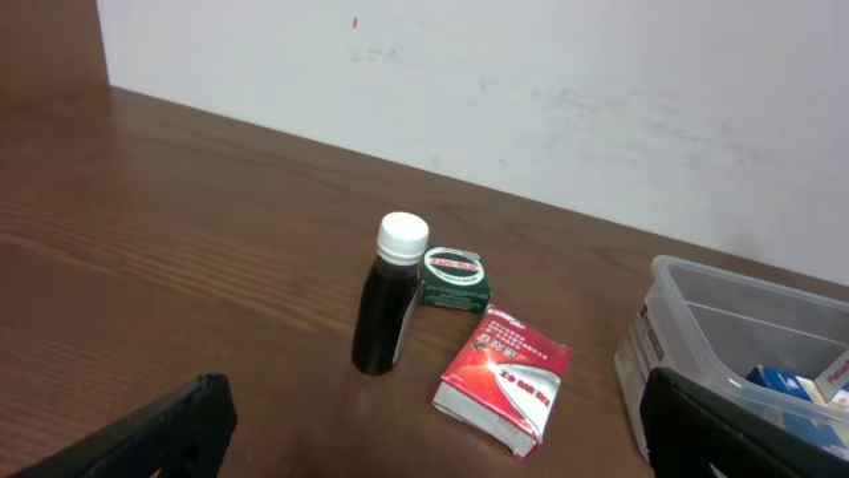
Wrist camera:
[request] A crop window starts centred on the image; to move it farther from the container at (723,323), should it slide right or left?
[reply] Left
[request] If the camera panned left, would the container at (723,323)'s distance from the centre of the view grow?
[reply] Yes
